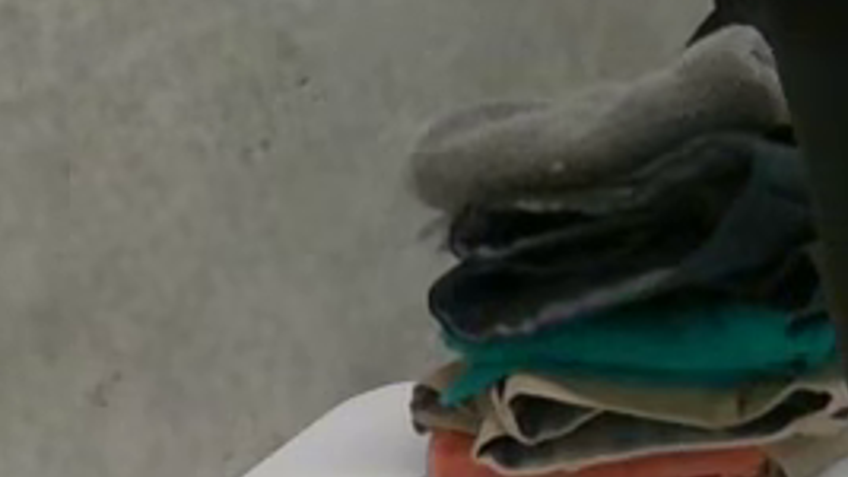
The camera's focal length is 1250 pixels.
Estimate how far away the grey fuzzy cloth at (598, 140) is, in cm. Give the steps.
True span ≈ 4.5 cm
Endpoints: (582, 89), (611, 180)
Apparent span = √((611 − 582)² + (180 − 89)²) = 96 px
Distance from the camera = focal length × true span ÷ apparent span = 1250 × 4.5 ÷ 96 = 58.6 cm
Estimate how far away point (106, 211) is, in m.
0.840
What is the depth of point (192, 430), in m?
0.875
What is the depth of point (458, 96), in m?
1.154
